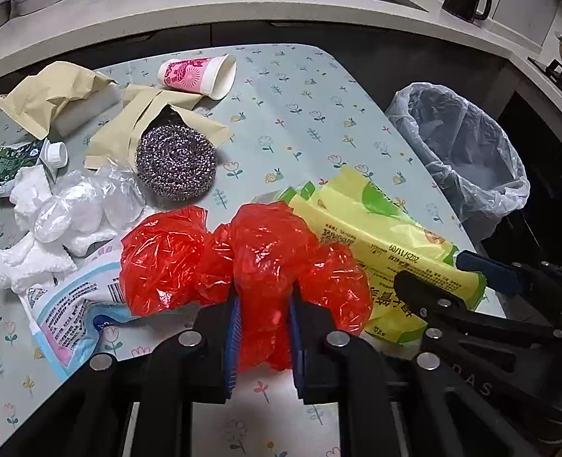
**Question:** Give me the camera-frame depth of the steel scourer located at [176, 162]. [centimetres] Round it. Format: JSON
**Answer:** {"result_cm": 24}

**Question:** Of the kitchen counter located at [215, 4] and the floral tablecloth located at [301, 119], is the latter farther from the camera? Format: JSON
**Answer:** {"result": false}

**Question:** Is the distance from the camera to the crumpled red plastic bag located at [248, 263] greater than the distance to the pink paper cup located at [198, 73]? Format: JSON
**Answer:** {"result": false}

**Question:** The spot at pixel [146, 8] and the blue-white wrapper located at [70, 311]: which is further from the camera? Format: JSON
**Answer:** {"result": "spot at pixel [146, 8]"}

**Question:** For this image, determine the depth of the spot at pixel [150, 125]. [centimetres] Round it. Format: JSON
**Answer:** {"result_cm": 27}

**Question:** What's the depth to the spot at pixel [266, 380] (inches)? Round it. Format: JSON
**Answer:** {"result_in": 8}

